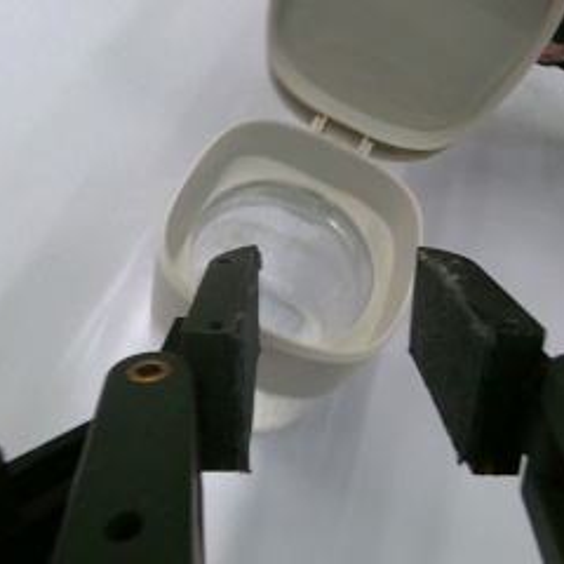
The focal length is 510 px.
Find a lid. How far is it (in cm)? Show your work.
Location: (405, 66)
Opposite edges: (276, 75), (522, 75)
Size in pixels = 522 - 276 = 246 px
Physical size: about 7.4 cm
Depth = focal length * physical size / size in pixels = 510 * 7.4 / 246 = 15.3 cm
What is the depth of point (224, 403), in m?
0.080
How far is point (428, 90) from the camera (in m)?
0.155
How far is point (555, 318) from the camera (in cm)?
29.4
